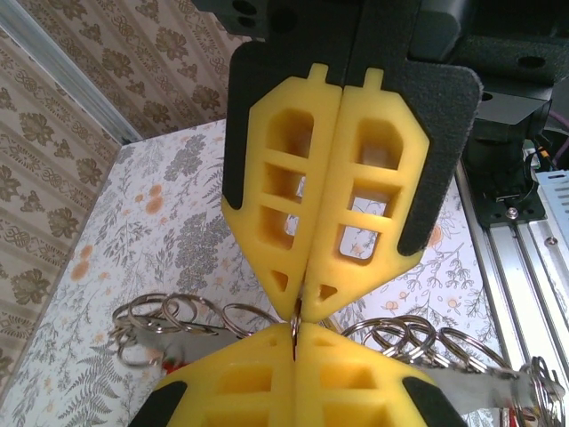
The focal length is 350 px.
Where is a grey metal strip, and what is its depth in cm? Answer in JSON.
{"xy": [16, 22], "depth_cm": 66.1}
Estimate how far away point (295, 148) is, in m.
0.094
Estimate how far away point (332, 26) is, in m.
0.072
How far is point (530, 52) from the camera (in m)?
0.084
